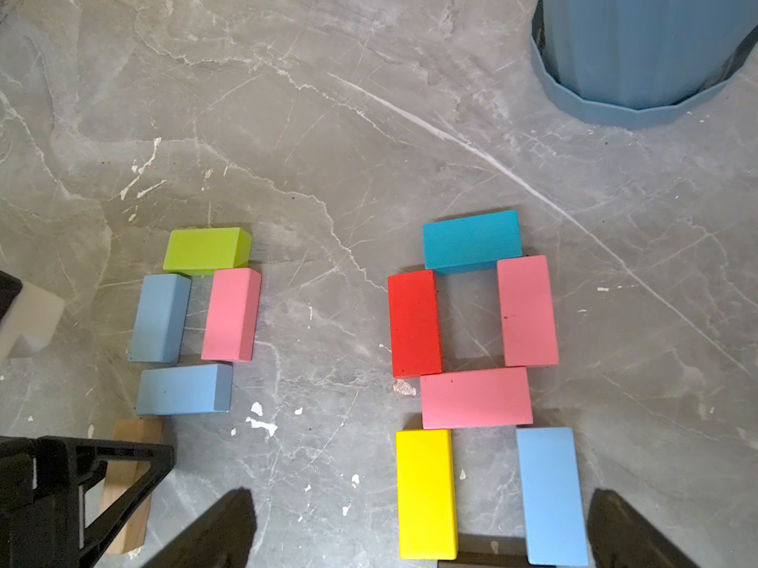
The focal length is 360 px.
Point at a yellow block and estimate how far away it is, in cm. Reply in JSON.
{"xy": [427, 513], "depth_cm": 18.8}
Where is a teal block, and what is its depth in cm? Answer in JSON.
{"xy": [471, 241], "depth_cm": 21.9}
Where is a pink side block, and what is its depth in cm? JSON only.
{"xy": [527, 311], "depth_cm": 20.3}
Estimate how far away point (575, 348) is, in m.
0.207
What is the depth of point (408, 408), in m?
0.217
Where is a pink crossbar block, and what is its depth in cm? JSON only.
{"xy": [485, 408], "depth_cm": 19.5}
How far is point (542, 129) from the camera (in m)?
0.244
